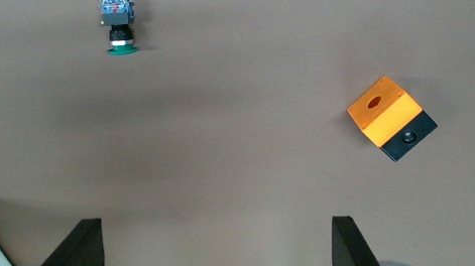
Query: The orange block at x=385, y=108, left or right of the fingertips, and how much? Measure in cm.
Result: Approximately 18.8cm to the right.
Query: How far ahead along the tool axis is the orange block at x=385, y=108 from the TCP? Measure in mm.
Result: Around 313mm to go.
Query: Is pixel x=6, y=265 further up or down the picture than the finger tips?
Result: Pixel x=6, y=265 is further down in the picture.
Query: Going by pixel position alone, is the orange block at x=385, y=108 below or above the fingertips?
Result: The orange block at x=385, y=108 appears above the fingertips in the image.
